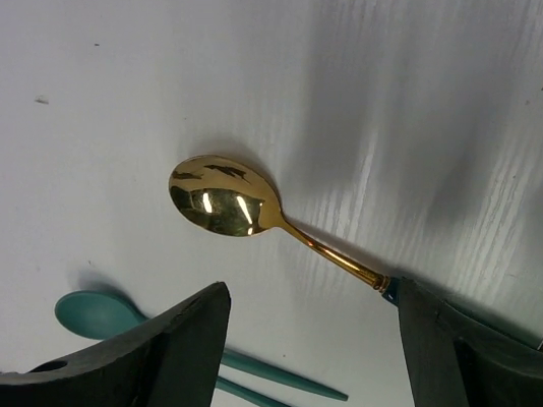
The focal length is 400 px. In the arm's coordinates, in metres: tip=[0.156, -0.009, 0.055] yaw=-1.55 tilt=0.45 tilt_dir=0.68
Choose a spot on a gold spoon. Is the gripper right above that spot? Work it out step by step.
Gold spoon: pixel (225, 196)
Spot straight below the gripper: (338, 245)
Gap right in the image ≈ -0.043 m
Gap up in the image ≈ 0.025 m
Image right, in the arm's axes = (cos(yaw), sin(yaw)) = (cos(-1.55), sin(-1.55)) = (0.021, -1.000)
Image up, in the arm's axes = (-sin(yaw), cos(yaw)) = (1.000, 0.021)
Move = gap right * image right + gap up * image up = -0.043 * (0.021, -1.000) + 0.025 * (1.000, 0.021) = (0.024, 0.044) m
New position = tip + move = (0.156, -0.009) + (0.024, 0.044) = (0.180, 0.035) m
Length of the move = sqrt(0.024^2 + 0.044^2) = 0.050 m
Lined up (within 0.02 m)? 0.050 >= 0.02, so no
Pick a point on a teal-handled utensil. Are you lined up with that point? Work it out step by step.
Teal-handled utensil: pixel (114, 315)
Spot straight below the gripper: (338, 245)
Gap right in the image ≈ -0.136 m
Gap up in the image ≈ -0.065 m
Image right, in the arm's axes = (cos(yaw), sin(yaw)) = (cos(-1.55), sin(-1.55)) = (0.021, -1.000)
Image up, in the arm's axes = (-sin(yaw), cos(yaw)) = (1.000, 0.021)
Move = gap right * image right + gap up * image up = -0.136 * (0.021, -1.000) + (-0.065) * (1.000, 0.021) = (-0.068, 0.135) m
New position = tip + move = (0.156, -0.009) + (-0.068, 0.135) = (0.088, 0.126) m
Length of the move = sqrt((-0.068)^2 + 0.135^2) = 0.151 m
Lined up (within 0.02 m)? 0.151 >= 0.02, so no
